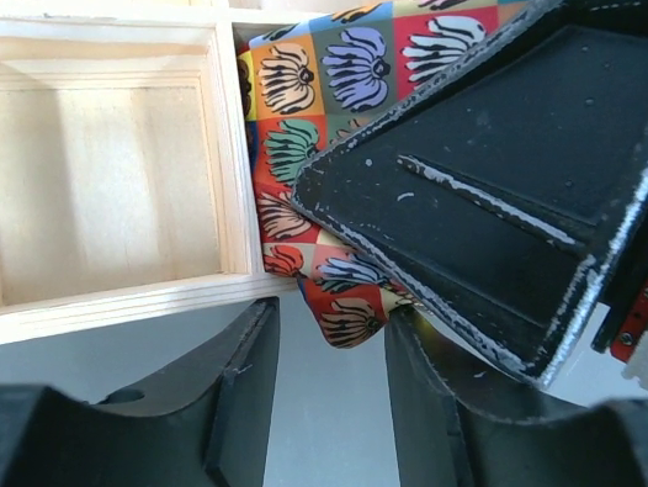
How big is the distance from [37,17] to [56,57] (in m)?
0.023

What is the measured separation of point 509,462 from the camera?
0.049m

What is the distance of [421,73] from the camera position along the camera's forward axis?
0.387ft

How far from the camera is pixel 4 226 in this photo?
0.153m

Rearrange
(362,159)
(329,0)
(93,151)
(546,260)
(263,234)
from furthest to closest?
(329,0)
(93,151)
(263,234)
(362,159)
(546,260)

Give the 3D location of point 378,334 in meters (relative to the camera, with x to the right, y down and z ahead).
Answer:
(0.023, 0.039, 0.204)

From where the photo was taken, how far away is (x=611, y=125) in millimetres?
76

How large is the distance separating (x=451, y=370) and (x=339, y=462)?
0.127 m

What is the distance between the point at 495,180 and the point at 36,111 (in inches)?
5.83

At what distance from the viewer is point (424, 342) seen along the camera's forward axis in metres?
0.102

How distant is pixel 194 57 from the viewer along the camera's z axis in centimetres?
15.2

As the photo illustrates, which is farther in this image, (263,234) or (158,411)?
(263,234)

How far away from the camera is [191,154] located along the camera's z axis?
0.175m

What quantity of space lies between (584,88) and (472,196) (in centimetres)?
2.6

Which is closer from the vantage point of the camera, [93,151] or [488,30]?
[488,30]

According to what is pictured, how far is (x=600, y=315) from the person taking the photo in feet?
0.255

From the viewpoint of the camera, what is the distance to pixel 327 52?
0.123 metres

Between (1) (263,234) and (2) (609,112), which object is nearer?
(2) (609,112)

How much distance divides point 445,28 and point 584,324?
0.078m

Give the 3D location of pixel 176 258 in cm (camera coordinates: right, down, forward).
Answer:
(-5.2, 0.5, 17.2)

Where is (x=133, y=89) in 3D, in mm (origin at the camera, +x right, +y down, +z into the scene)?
(-67, -54, 168)

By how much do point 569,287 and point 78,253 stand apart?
14.8 cm

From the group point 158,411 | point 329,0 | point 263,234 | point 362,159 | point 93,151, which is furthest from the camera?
point 329,0
